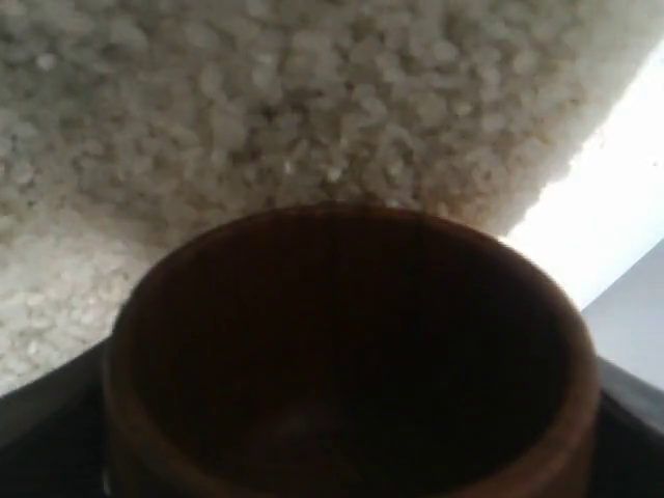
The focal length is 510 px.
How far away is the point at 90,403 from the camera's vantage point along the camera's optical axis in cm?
8.0

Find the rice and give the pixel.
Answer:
(312, 92)

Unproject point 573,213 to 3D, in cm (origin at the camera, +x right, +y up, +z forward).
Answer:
(11.2, 0.7, 23.9)

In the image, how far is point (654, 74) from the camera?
0.176 m

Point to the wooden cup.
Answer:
[353,353]

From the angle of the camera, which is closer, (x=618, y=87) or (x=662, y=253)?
(x=618, y=87)

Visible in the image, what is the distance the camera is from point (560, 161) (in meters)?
0.194

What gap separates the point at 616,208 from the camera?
259mm

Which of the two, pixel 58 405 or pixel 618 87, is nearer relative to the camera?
pixel 58 405

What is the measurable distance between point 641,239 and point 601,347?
0.433 feet

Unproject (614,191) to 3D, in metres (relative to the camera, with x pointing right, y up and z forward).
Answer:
(0.132, 0.017, 0.241)

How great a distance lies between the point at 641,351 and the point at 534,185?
27.1 centimetres

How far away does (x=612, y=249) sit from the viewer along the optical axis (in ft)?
1.020

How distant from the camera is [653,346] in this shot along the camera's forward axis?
0.384 meters

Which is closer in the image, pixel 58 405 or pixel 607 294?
pixel 58 405

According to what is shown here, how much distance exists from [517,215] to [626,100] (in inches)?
2.24

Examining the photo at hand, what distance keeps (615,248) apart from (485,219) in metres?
0.159

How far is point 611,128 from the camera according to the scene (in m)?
0.192

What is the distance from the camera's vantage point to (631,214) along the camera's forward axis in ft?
0.905
